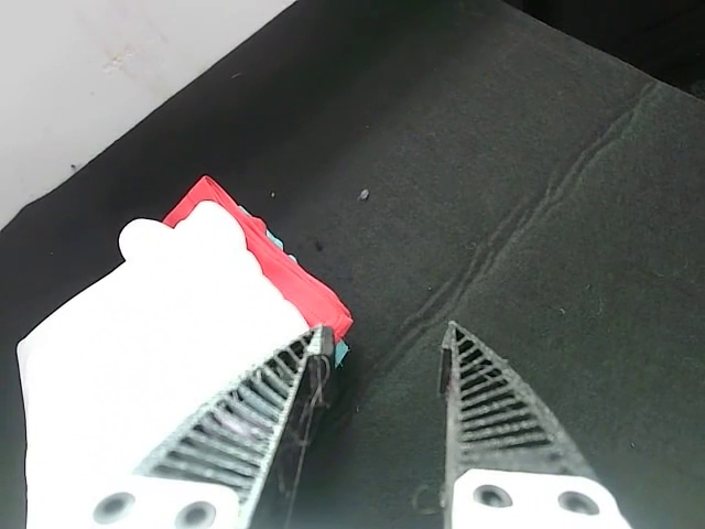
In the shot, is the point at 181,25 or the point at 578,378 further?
the point at 181,25

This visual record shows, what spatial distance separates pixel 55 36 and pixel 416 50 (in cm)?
28.6

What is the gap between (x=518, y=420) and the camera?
96 millimetres

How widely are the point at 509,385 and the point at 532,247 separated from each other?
0.799 feet

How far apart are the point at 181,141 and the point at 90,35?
107 mm

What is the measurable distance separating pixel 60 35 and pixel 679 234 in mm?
468

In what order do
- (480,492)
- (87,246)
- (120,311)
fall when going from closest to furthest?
(480,492)
(120,311)
(87,246)

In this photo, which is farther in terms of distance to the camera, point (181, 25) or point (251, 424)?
point (181, 25)

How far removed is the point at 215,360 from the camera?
267 millimetres

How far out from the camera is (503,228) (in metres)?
0.340

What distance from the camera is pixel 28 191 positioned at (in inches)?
17.06

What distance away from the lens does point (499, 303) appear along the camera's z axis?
32.1 cm

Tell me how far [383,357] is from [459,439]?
232 millimetres

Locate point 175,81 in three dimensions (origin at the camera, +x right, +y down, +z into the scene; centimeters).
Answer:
(-15.7, -16.2, 46.2)

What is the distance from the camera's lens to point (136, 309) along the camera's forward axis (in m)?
0.289

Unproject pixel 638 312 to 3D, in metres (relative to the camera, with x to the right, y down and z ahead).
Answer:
(0.176, 0.033, 0.303)

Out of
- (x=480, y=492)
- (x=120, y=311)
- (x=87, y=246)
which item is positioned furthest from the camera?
(x=87, y=246)

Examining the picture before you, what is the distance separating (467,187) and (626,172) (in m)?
0.104

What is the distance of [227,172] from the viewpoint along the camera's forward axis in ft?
1.317

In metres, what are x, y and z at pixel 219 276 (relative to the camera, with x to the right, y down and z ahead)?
(-0.072, 0.011, 0.284)

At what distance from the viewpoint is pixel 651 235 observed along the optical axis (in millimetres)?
319

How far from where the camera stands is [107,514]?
74 millimetres

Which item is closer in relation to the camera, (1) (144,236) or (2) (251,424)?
(2) (251,424)
